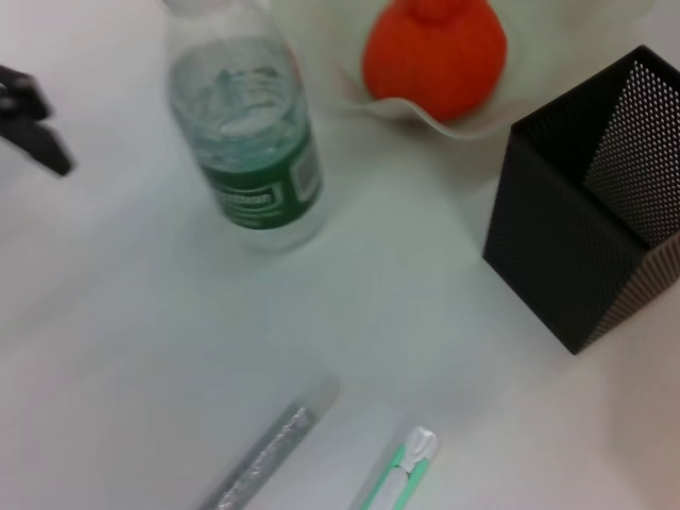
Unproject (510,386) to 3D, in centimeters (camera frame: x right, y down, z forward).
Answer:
(8.0, 6.3, 31.5)

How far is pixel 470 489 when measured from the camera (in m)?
0.295

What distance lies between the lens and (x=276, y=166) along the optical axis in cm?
29.9

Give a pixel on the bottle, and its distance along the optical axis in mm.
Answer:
(247, 128), 278 mm

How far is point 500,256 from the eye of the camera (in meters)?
0.329

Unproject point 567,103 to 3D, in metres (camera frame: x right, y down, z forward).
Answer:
(0.090, -0.063, 0.265)

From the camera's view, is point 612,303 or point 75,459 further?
point 75,459

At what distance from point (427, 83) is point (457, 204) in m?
0.070

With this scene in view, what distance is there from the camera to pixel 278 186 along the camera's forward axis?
311 mm

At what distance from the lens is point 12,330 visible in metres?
0.355

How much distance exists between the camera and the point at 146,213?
387 mm

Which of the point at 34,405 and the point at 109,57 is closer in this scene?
the point at 34,405

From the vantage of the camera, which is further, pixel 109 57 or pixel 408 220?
pixel 109 57

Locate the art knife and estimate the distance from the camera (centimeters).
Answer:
[398, 479], 29.8 centimeters

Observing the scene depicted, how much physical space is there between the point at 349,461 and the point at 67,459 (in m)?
0.138

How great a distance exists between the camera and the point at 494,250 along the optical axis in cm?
33.0

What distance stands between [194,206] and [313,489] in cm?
17.9

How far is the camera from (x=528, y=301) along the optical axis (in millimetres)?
330

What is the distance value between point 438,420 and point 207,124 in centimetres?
17.4
